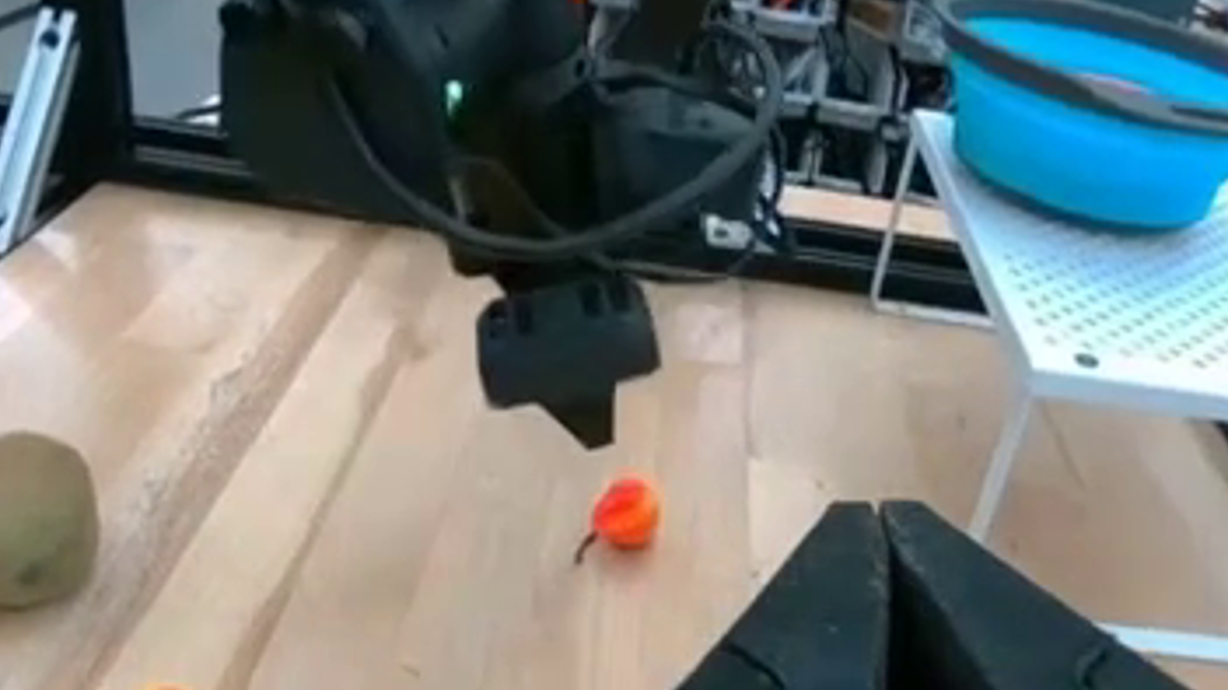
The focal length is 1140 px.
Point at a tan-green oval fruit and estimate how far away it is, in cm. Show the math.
Location: (22, 485)
Opposite edges: (22, 432), (22, 607)
Span in the image = 607 - 432 = 175 px
Actual span ≈ 6.5 cm
Depth = focal length · actual span / span in the image = 1140 · 6.5 / 175 = 42.3 cm
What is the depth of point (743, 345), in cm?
68.7
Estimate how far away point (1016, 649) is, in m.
0.073
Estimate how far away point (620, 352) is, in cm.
34.9
